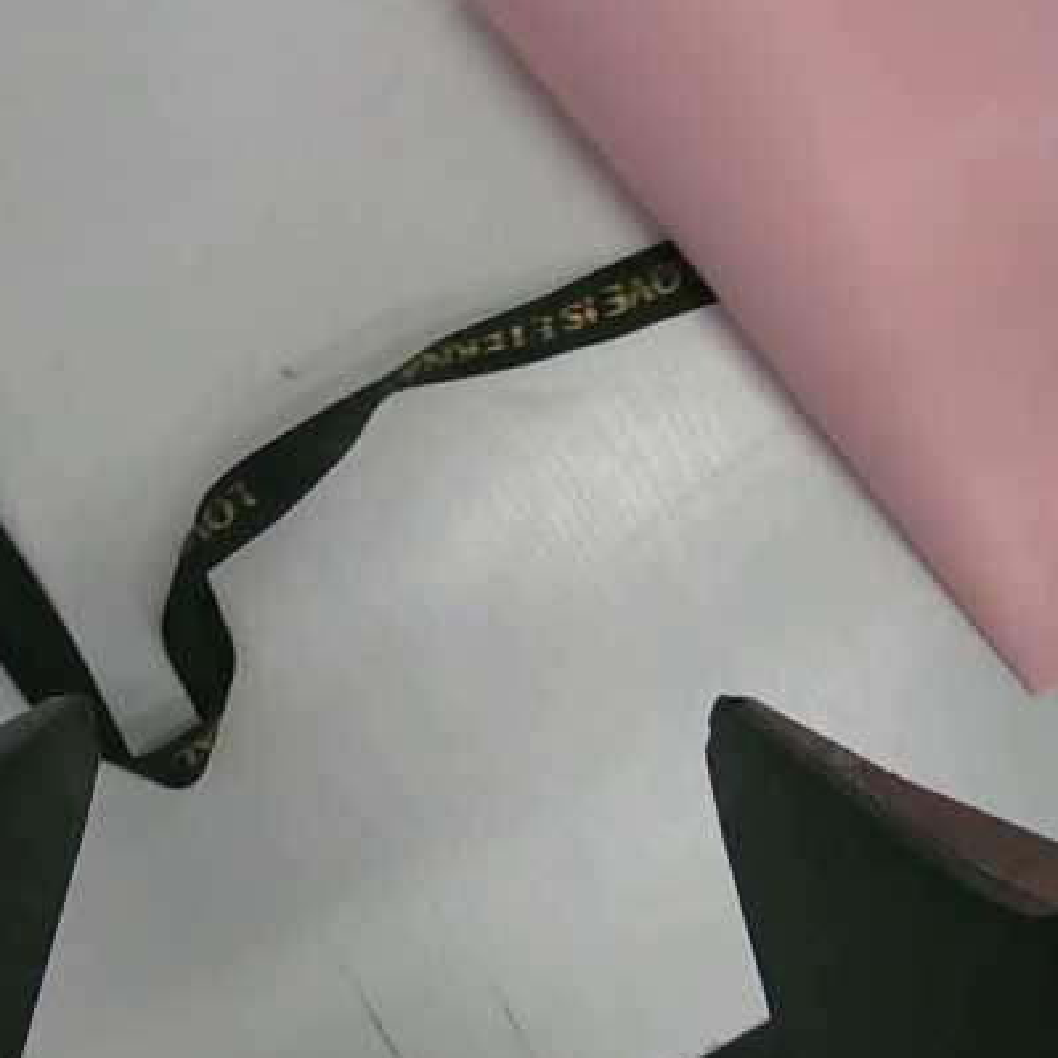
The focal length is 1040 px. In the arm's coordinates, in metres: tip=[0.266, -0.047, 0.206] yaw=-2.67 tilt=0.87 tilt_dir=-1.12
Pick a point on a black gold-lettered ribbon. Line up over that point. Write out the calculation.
Black gold-lettered ribbon: at (653, 285)
Where the gripper would land: (391, 641)
Offset right in the image ~ 0.085 m
Offset up in the image ~ 0.115 m
Image right, in the arm's axes = (cos(yaw), sin(yaw)) = (cos(-2.67), sin(-2.67)) = (-0.891, -0.454)
Image up, in the arm's axes = (-sin(yaw), cos(yaw)) = (0.454, -0.891)
Move = offset right * image right + offset up * image up = 0.085 * (-0.891, -0.454) + 0.115 * (0.454, -0.891) = (-0.024, -0.141) m
New position = tip + move = (0.266, -0.047) + (-0.024, -0.141) = (0.242, -0.188) m
Distance to move = sqrt((-0.024)**2 + (-0.141)**2) = 0.143 m
Lined up to begin with (within 0.02 m)? 0.143 >= 0.02, so no
